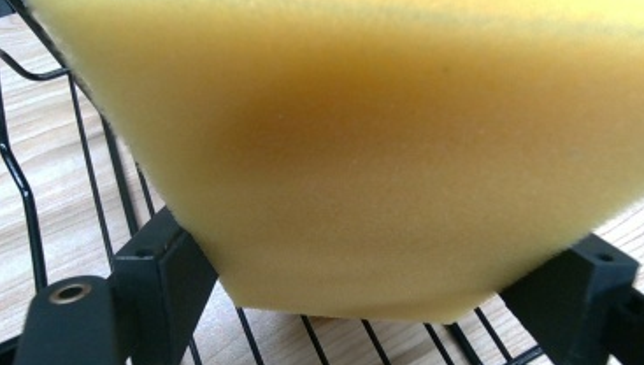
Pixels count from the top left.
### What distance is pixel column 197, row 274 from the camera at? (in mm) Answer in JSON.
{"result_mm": 80}

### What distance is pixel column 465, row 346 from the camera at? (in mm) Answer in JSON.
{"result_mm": 147}

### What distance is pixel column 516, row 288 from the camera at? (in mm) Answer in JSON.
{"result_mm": 87}

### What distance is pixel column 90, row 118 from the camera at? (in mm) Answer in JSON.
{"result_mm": 204}

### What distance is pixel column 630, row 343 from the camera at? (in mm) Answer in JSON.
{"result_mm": 65}

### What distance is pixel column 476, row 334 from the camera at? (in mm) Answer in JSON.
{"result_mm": 150}

